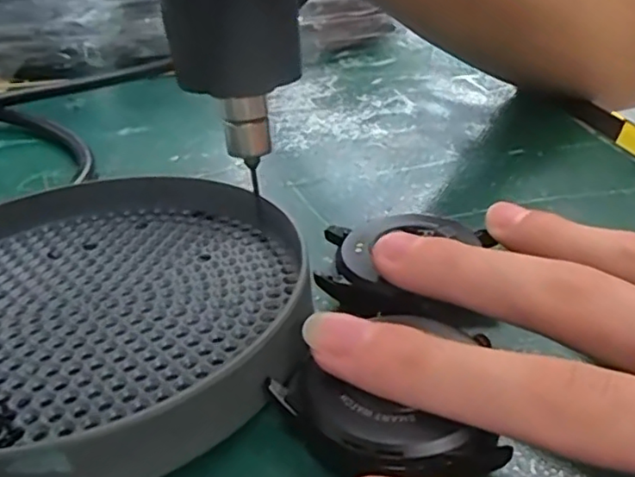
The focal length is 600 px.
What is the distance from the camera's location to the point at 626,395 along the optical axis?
0.099m

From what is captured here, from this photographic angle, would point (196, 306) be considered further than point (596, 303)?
Yes

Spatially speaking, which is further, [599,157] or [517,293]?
[599,157]

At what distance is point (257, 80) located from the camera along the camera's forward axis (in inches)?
6.27

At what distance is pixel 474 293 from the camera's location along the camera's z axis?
0.140 metres

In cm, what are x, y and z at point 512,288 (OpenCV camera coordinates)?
(4.5, 1.2, 13.5)

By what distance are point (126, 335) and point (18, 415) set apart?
0.098ft

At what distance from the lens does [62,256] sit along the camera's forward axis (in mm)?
186

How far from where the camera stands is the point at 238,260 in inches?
6.95

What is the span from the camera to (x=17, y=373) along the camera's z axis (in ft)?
0.466

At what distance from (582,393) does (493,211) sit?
85 mm

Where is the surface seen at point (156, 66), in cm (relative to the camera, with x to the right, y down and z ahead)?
(-8.6, -9.1, 33.8)

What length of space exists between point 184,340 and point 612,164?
0.598ft

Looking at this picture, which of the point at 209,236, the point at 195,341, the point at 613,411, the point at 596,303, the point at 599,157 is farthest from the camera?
the point at 599,157

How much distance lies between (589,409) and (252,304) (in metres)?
0.088

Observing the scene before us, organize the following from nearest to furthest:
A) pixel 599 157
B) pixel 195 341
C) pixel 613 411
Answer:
pixel 613 411 < pixel 195 341 < pixel 599 157

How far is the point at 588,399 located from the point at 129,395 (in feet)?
0.309

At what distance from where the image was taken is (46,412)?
131 millimetres

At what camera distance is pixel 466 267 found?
0.144 m

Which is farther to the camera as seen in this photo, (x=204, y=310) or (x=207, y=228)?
(x=207, y=228)

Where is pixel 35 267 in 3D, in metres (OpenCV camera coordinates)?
(-0.082, 0.009, 0.183)

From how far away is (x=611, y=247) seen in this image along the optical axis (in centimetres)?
14.8

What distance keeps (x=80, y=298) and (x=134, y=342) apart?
0.029m
